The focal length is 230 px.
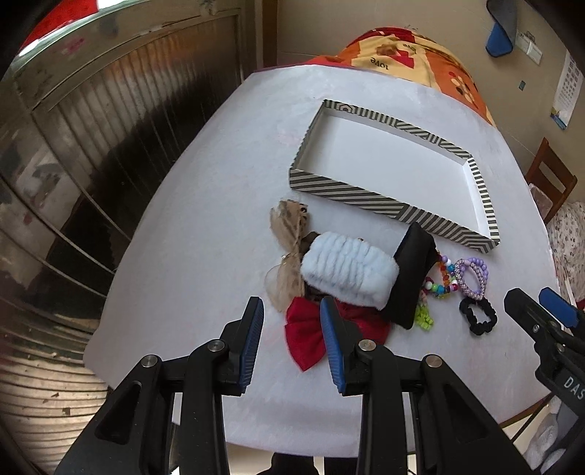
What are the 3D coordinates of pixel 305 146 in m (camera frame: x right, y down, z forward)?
(0.018, -0.145, 0.308)

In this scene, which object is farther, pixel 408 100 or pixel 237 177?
pixel 408 100

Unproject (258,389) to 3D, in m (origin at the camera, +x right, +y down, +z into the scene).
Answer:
(-0.032, 0.137, 0.180)

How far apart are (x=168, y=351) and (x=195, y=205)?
0.18 meters

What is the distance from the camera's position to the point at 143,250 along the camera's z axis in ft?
0.78

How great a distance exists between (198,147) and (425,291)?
396mm

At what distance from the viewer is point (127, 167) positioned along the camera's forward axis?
30.8 cm

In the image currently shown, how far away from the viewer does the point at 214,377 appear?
0.06m

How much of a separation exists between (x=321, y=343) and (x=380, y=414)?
0.15 metres

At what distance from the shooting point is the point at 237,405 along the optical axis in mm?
171

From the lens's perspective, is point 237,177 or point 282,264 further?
point 237,177

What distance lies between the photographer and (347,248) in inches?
7.39

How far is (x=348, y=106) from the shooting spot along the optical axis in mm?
360

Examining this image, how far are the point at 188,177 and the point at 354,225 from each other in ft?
0.80

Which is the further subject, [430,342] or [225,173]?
[225,173]

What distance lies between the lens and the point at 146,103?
11.54 inches

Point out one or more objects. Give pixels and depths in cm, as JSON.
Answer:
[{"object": "red fabric bow", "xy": [305, 337], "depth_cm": 19.0}, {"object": "striped cardboard tray", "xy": [369, 199], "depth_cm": 25.9}]

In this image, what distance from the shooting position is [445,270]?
9.44 inches
